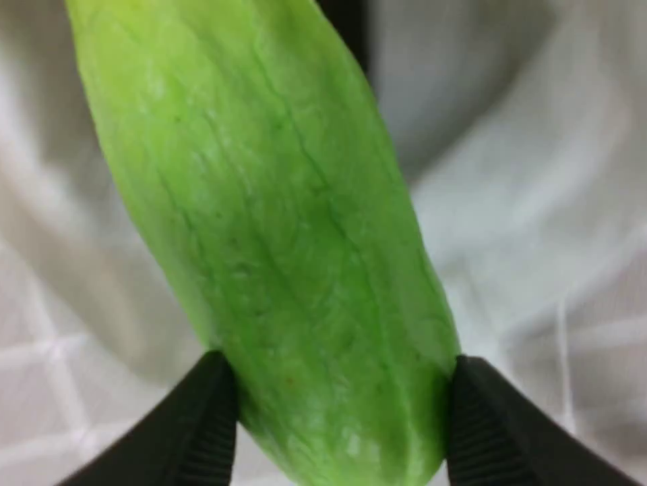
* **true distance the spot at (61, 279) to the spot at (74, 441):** 0.065 metres
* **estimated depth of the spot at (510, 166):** 0.203 metres
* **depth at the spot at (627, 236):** 0.232 metres
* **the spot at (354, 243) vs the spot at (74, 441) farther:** The spot at (74, 441)
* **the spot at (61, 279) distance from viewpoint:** 0.215 metres
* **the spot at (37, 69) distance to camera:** 0.194 metres
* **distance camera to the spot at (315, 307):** 0.106 metres
